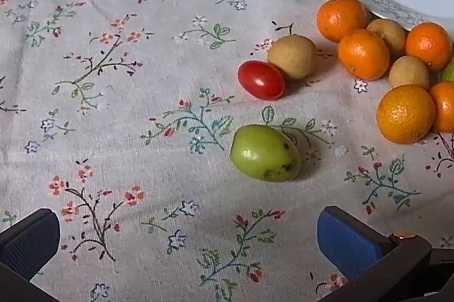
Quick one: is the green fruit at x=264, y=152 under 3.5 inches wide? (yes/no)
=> Yes
